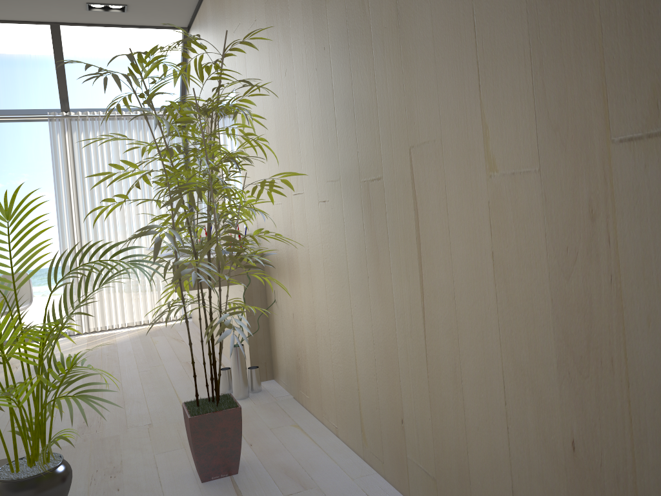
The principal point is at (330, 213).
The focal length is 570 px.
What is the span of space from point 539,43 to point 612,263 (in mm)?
479

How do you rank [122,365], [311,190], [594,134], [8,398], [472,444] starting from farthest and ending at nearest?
[122,365]
[311,190]
[8,398]
[472,444]
[594,134]

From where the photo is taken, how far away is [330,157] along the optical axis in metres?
2.34

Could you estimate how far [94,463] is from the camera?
8.03 feet

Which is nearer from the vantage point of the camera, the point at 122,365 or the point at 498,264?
the point at 498,264

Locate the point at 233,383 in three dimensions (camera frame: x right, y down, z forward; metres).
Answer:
(-0.53, 0.93, 3.13)

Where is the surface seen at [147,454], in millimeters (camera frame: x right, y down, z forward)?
(-797, 1050, 2488)

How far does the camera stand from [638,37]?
99 centimetres

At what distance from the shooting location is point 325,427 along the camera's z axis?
8.62 ft

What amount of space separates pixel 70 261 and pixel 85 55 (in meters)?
11.4

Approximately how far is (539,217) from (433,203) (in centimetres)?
43

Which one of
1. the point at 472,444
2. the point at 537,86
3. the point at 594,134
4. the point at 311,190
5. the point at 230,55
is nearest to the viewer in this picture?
the point at 594,134

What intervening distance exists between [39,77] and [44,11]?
1145cm

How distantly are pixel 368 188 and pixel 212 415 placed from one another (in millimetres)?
1047

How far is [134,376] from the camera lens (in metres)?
3.80

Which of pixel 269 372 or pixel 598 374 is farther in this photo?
pixel 269 372

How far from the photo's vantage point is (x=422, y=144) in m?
1.67

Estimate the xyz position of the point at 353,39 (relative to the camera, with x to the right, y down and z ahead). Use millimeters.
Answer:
(82, -622, 2045)

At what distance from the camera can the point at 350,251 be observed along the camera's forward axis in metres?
2.22

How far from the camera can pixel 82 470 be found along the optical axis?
93.9 inches

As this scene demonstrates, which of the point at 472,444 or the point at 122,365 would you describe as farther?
the point at 122,365

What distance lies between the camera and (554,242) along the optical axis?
1.22 meters

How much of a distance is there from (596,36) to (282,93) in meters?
1.94
